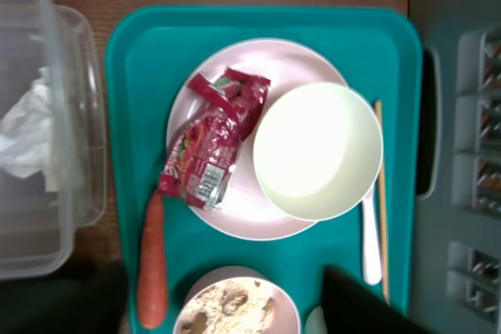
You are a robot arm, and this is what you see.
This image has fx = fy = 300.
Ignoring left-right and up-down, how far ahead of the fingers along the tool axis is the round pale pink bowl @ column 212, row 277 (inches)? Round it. about 6 in
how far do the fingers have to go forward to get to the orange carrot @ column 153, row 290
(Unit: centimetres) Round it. about 13 cm
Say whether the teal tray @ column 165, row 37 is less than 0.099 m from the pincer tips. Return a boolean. false
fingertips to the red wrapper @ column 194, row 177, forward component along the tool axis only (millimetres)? about 165 mm
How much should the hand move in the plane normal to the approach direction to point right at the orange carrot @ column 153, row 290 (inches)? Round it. 3 in left; 6 in down
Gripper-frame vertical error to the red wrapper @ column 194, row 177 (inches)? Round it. 2 in down
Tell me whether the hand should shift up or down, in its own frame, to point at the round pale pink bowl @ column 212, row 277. down
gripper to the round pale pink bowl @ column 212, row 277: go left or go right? left
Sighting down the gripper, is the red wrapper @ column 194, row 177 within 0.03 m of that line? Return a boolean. false
